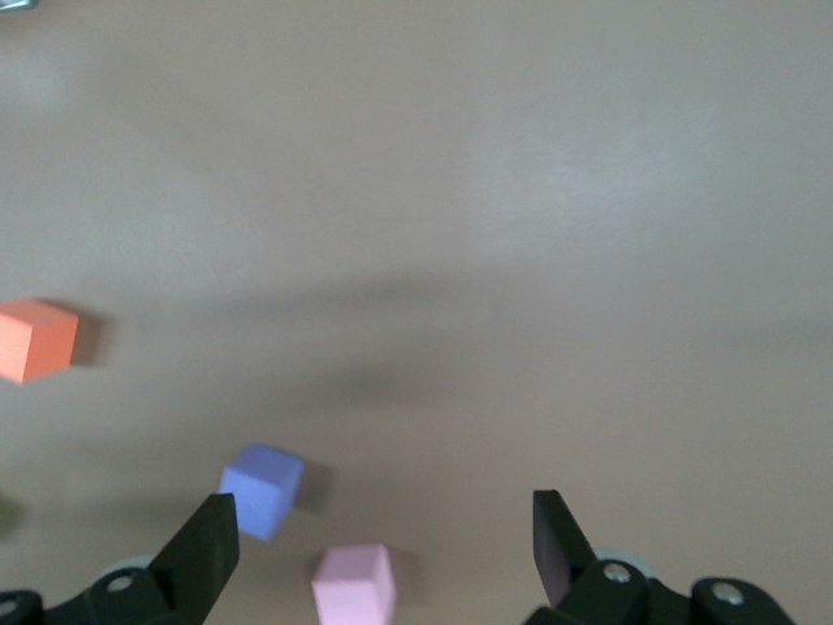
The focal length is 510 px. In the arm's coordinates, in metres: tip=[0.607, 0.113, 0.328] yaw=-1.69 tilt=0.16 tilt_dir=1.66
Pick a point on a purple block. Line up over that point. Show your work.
Purple block: pixel (354, 589)
Spot straight below the gripper: (459, 325)
Gap right in the image: about -0.097 m
Gap up in the image: about -0.252 m
Image right, in the arm's axes = (cos(yaw), sin(yaw)) = (cos(-1.69), sin(-1.69)) = (-0.119, -0.993)
Image up, in the arm's axes = (-sin(yaw), cos(yaw)) = (0.993, -0.119)
Move = gap right * image right + gap up * image up = -0.097 * (-0.119, -0.993) + (-0.252) * (0.993, -0.119) = (-0.239, 0.126) m
Goal = tip + move = (0.607, 0.113) + (-0.239, 0.126) = (0.368, 0.239) m
Distance to move = sqrt((-0.239)^2 + 0.126^2) = 0.270 m
Lined up already (within 0.02 m)? 0.270 >= 0.02, so no
